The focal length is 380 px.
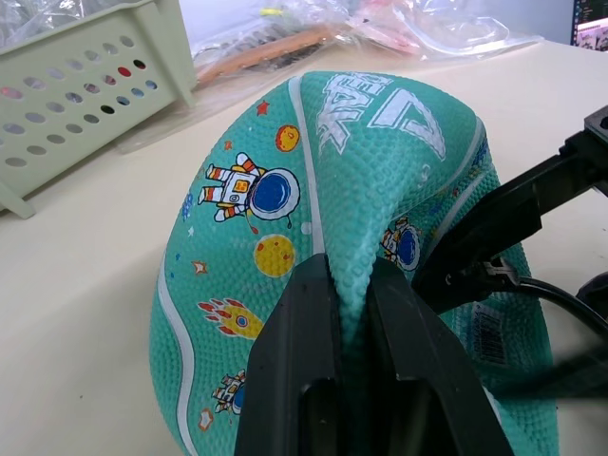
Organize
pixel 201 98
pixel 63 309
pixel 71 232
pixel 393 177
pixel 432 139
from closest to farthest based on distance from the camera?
pixel 393 177 < pixel 432 139 < pixel 63 309 < pixel 71 232 < pixel 201 98

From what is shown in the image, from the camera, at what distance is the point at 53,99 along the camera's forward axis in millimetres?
295

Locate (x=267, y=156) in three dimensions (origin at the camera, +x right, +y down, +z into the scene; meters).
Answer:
(-0.013, -0.024, 0.124)

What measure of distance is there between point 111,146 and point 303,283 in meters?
0.38

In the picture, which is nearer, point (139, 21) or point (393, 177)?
point (393, 177)

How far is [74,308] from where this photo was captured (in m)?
0.24

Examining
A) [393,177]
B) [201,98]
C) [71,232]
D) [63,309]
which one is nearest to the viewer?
[393,177]

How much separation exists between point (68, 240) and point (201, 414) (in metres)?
0.24

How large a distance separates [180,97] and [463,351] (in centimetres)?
40.4

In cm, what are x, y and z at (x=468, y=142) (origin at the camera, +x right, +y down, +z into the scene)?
(5.8, -3.0, 13.2)

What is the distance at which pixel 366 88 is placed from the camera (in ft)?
0.36

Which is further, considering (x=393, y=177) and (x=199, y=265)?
(x=199, y=265)

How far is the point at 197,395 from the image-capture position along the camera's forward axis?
118 millimetres

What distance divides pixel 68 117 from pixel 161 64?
0.10 meters

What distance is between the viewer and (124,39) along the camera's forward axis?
0.33 m

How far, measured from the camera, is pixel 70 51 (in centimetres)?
29.4

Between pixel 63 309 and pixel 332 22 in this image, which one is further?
pixel 332 22

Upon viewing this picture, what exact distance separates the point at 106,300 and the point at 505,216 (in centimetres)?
23.4

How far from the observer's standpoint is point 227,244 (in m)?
0.12

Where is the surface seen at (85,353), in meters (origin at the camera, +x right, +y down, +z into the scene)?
(-0.126, 0.072, 0.211)

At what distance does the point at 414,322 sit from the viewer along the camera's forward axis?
0.06 metres

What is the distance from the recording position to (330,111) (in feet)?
0.35
